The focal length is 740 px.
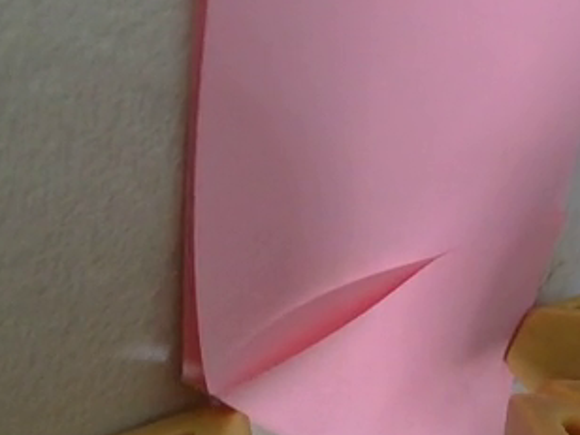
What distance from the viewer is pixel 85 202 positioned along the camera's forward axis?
0.072 m

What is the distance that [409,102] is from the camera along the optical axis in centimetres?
10.2

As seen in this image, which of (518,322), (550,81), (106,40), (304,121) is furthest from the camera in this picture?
(518,322)

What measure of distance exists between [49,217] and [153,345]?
2.2 centimetres

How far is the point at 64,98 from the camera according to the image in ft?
0.217

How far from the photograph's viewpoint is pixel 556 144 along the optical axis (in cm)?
14.2

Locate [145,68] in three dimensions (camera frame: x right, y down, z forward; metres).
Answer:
(-0.014, -0.014, 0.071)

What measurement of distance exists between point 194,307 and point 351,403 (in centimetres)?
4.4

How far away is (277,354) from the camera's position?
4.00 inches

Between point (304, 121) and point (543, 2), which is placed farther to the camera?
point (543, 2)

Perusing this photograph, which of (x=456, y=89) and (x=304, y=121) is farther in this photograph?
(x=456, y=89)

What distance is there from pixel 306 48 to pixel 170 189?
0.022 metres

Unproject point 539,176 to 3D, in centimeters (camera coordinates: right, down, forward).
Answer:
(4.9, -0.8, 14.1)

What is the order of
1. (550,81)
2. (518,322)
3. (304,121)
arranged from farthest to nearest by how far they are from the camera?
(518,322)
(550,81)
(304,121)

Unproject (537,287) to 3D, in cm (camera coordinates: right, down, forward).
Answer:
(5.5, 1.6, 16.1)

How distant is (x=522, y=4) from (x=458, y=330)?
0.202 feet

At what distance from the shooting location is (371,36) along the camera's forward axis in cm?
9.1

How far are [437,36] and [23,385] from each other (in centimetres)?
6.7

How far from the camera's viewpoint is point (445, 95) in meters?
0.108

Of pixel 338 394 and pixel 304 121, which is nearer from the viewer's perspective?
pixel 304 121

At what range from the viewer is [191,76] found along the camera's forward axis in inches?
2.94

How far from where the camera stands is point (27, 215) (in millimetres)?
68
